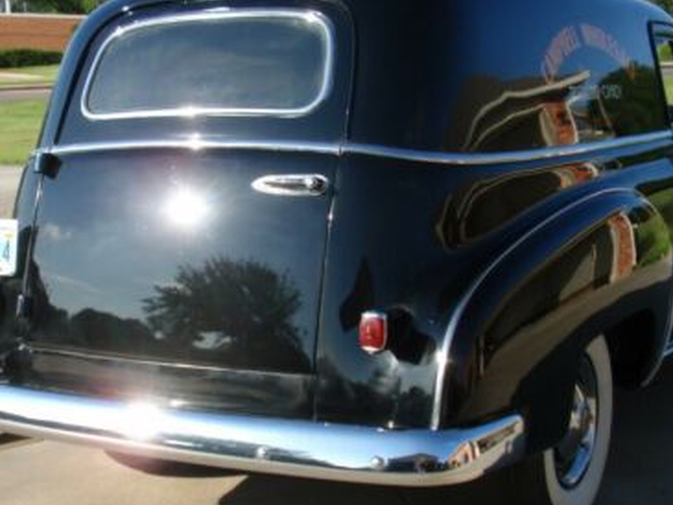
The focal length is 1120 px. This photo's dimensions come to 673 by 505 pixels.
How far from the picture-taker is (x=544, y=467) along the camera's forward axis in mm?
3419

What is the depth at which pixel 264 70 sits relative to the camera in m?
3.51

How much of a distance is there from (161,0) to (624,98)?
71.8 inches

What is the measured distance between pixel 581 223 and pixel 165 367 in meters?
1.34

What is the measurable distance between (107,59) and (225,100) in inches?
24.0

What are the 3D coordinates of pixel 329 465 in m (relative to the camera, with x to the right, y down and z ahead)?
(-0.02, 0.56, 2.95)

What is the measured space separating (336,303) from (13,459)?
196cm

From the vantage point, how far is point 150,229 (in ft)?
11.3

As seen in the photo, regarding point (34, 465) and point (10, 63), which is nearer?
point (34, 465)

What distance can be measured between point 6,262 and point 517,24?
1.86 meters

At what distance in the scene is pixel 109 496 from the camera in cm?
403

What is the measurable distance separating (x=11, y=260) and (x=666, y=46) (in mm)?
3025

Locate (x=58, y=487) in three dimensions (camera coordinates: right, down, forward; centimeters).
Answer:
(-104, 87, 413)

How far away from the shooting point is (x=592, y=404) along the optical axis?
12.4 feet

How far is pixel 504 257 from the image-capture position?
3192 mm

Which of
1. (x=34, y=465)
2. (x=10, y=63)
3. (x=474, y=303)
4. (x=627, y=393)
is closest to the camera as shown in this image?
(x=474, y=303)

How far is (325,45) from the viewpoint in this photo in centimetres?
345

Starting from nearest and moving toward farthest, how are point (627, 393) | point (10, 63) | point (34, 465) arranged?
point (34, 465), point (627, 393), point (10, 63)

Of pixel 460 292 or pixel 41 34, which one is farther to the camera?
pixel 41 34

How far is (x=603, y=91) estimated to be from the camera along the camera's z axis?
423 centimetres

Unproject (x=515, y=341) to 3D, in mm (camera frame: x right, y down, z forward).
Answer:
(495, 248, 3122)

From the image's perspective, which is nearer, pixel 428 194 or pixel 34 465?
pixel 428 194

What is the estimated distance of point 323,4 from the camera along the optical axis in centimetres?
349
